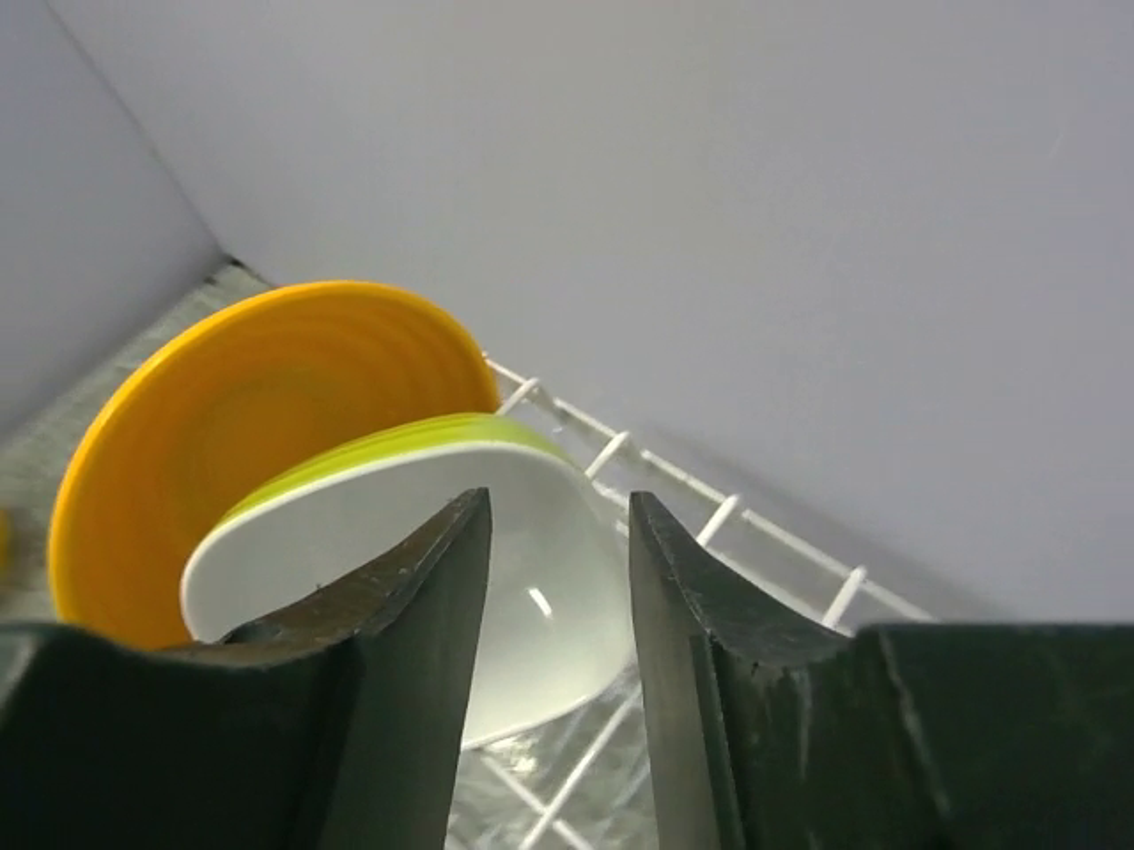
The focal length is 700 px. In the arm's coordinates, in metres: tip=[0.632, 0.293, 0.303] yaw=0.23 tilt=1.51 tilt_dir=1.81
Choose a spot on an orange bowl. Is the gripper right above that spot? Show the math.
Orange bowl: at (302, 370)
Spot straight below the gripper: (585, 597)
Offset right in the picture ≈ -0.073 m
Offset up in the picture ≈ 0.051 m
Picture right, in the arm's axes = (cos(yaw), sin(yaw)) = (cos(0.23), sin(0.23)) = (0.974, 0.228)
Picture up, in the arm's axes = (-sin(yaw), cos(yaw)) = (-0.228, 0.974)
Move = offset right · picture right + offset up · picture up = -0.073 · (0.974, 0.228) + 0.051 · (-0.228, 0.974) = (-0.083, 0.033) m
New position = tip + move = (0.632, 0.293) + (-0.083, 0.033) = (0.549, 0.326) m
Length of the move = √((-0.083)² + 0.033²) = 0.089 m
Lined up (within 0.02 m)? 0.089 ≥ 0.02, so no
